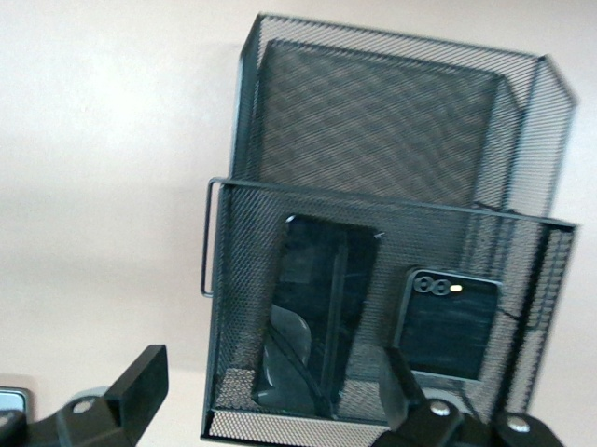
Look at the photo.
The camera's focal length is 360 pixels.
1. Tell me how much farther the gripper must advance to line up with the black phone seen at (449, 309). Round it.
10 centimetres in the pointing direction.
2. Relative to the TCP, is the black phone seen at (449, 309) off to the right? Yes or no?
Yes
